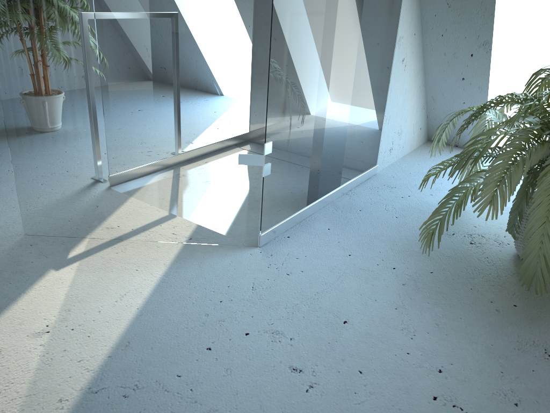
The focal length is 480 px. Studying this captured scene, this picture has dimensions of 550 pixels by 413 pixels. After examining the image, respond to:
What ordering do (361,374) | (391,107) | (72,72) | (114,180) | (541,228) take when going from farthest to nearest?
1. (391,107)
2. (114,180)
3. (72,72)
4. (541,228)
5. (361,374)

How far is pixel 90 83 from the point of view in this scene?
1.77 metres

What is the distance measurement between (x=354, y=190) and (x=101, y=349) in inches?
66.7

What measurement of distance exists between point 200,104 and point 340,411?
1.17 m

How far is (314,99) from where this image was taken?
82.5 inches

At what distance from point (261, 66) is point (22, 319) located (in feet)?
3.90

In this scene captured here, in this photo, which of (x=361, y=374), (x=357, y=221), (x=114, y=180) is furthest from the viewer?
(x=357, y=221)

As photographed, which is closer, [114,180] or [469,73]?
[114,180]

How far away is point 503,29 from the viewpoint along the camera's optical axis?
291 cm

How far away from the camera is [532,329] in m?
1.66

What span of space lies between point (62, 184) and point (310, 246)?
1069mm

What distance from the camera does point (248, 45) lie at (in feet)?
5.63

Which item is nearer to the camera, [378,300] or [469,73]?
[378,300]

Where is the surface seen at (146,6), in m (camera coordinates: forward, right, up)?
(1.66, -0.45, 0.70)

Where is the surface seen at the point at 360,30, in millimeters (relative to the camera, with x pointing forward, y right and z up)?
(2268, 405, 835)

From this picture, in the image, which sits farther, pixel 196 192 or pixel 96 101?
pixel 196 192

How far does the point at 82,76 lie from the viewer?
5.78 feet

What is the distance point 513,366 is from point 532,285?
0.55m

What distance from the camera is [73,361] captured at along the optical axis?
1391mm

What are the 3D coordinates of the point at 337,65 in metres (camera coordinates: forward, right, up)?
(2.18, 0.28, 0.64)

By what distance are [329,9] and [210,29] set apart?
0.57 meters

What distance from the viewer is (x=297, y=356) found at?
147 cm

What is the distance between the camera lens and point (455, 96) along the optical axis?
325cm
